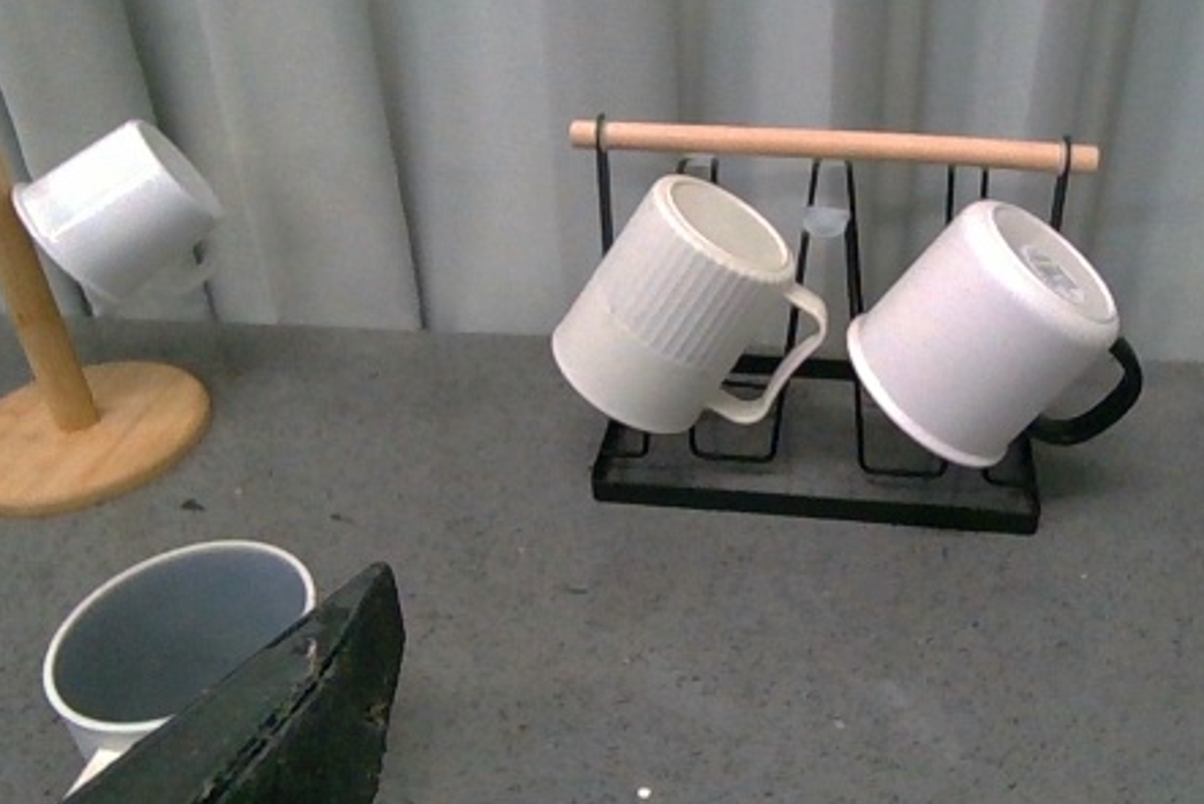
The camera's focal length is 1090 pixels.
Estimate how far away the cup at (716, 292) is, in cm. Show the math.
Physical size ~ 11.5 cm
Opposite edges: (628, 423), (766, 220)
Apparent size = sqrt((766 - 628)**2 + (423 - 220)**2) = 245 px
Distance = focal length * physical size / apparent size = 1090 * 11.5 / 245 = 51.2 cm
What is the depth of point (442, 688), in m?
0.45
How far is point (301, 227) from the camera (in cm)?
67.0
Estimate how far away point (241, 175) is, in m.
0.65
